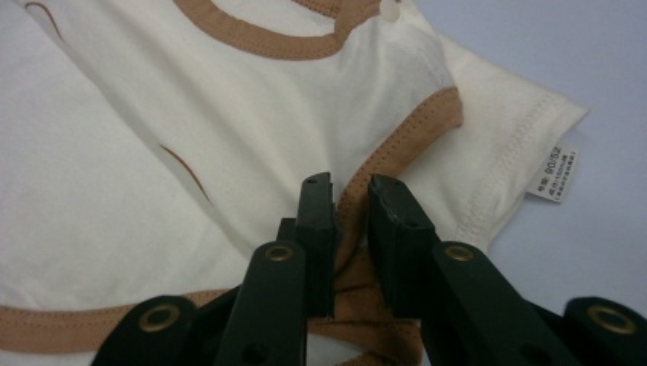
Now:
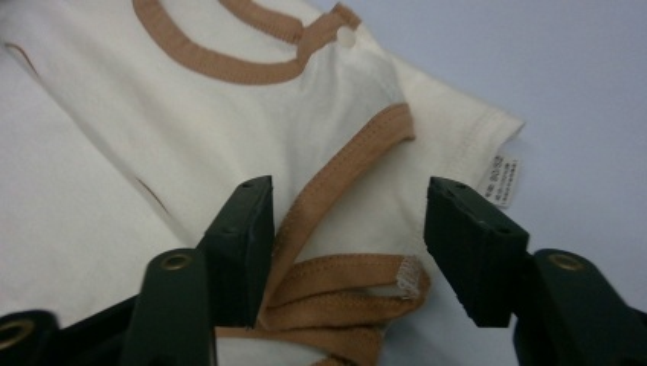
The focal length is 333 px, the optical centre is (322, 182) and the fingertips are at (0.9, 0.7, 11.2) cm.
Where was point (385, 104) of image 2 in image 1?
[433, 89]
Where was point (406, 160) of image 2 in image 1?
[453, 148]
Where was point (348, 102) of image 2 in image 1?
[392, 86]
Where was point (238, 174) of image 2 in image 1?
[277, 159]
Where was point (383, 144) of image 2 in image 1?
[429, 136]
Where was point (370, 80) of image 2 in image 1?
[415, 60]
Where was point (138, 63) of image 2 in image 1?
[163, 31]
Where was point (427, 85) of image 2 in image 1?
[477, 66]
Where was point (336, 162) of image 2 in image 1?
[379, 156]
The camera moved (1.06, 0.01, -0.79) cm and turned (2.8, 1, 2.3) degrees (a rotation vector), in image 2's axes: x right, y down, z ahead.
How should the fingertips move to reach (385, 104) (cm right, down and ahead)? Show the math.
Same point in image 1: (433, 89)
Lens distortion: small
Without the rotation = (433, 89) rotated by (-2.8, -1, -2.3) degrees = (422, 103)
Parallax in x = 422 - 385 = 37 px
Pixels from centre = 422 - 322 = 100 px
Depth = (focal length * move right - pixels from centre * move ahead) / parallax = (333 * 1.06 - 100 * (-0.79)) / 37 = (352.98 - (-79)) / 37 = 431.98 / 37 = 11.7 cm
Right of the camera = (x - centre x) * depth / focal length = (385 - 322) * 11.7 / 333 = 2.2 cm
Down from the camera = (y - centre y) * depth / focal length = (104 - 182) * 11.7 / 333 = -2.7 cm
From the fingertips = (right, down, depth) - fingertips = (2.2, -2.7, 11.7) - (0.9, 0.7, 11.2) = (1.3, -3.4, 0.5) cm
Is that point where the fingertips would close? no
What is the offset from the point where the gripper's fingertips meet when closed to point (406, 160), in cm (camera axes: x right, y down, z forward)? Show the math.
Same point in image 1: (453, 148)
Lens distortion: small
Without the rotation = (453, 148) rotated by (-2.8, -1, -2.3) degrees = (445, 159)
Parallax in x = 445 - 406 = 39 px
Pixels from centre = 445 - 322 = 123 px
Depth = (focal length * move right - pixels from centre * move ahead) / parallax = (333 * 1.06 - 123 * (-0.79)) / 39 = (352.98 - (-97.17)) / 39 = 450.15 / 39 = 11.5 cm
Right of the camera = (x - centre x) * depth / focal length = (406 - 322) * 11.5 / 333 = 2.9 cm
Down from the camera = (y - centre y) * depth / focal length = (160 - 182) * 11.5 / 333 = -0.8 cm
From the fingertips = (right, down, depth) - fingertips = (2.9, -0.8, 11.5) - (0.9, 0.7, 11.2) = (2.0, -1.5, 0.3) cm
Is that point where the fingertips would close? maybe
